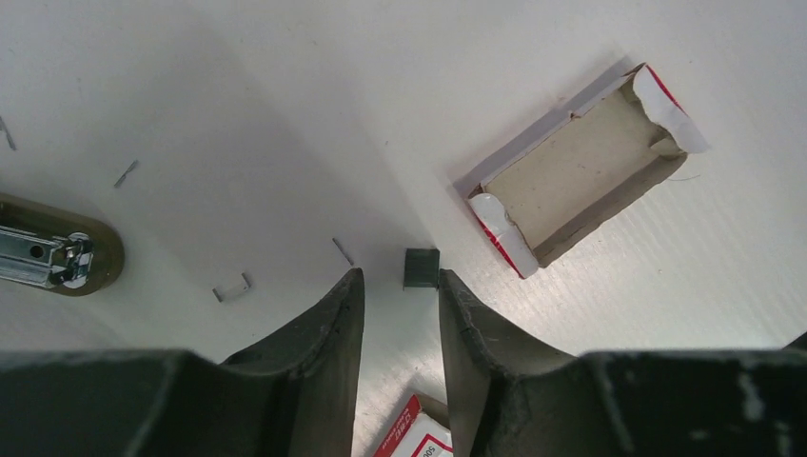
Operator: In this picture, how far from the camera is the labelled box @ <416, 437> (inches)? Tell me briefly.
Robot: 5.8 in or so.
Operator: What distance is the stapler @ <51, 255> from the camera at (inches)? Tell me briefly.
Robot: Maybe 5.2 in.
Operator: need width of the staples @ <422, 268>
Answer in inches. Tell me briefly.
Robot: Best guess: 0.5 in.
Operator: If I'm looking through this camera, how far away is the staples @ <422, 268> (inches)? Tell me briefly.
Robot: Approximately 6.0 in.
